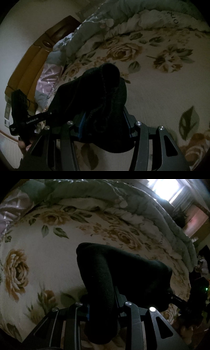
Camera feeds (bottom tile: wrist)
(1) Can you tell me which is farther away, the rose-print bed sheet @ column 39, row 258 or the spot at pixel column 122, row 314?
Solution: the rose-print bed sheet @ column 39, row 258
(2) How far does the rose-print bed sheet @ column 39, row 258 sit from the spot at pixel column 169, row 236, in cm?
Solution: about 76.5 cm
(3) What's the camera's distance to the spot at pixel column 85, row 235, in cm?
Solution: about 27.4 cm
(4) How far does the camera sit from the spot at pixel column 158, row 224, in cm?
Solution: about 40.3 cm
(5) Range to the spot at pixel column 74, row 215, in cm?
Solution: about 31.3 cm
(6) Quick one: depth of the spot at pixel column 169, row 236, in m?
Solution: about 0.431 m
